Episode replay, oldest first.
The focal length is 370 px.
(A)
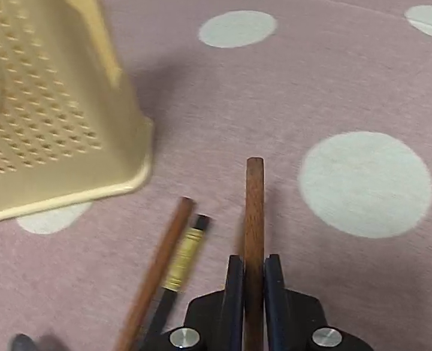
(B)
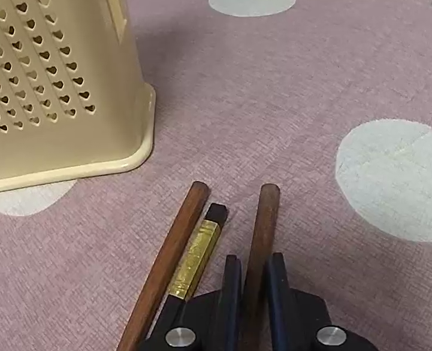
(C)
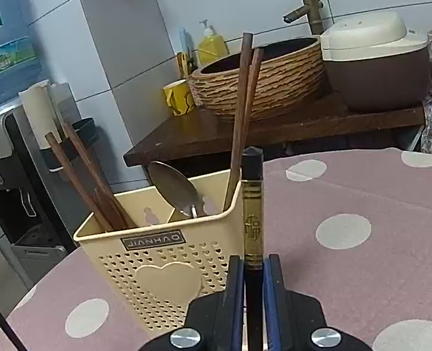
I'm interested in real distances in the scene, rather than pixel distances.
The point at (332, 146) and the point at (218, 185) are 59 cm apart.
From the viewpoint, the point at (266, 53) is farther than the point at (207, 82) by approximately 19 cm.
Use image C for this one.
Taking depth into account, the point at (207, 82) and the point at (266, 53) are 30 cm apart.
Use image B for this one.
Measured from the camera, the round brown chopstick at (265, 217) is 14 cm away.
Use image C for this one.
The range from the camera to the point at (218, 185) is 31 cm.
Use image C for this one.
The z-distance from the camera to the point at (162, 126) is 118 cm.
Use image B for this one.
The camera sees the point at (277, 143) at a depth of 17 cm.
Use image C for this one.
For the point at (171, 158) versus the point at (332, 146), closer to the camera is the point at (332, 146).
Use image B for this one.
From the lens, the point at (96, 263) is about 14 cm away.
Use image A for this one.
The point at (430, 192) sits 16 cm from the camera.
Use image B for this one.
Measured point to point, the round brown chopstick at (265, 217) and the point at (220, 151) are 4 cm apart.
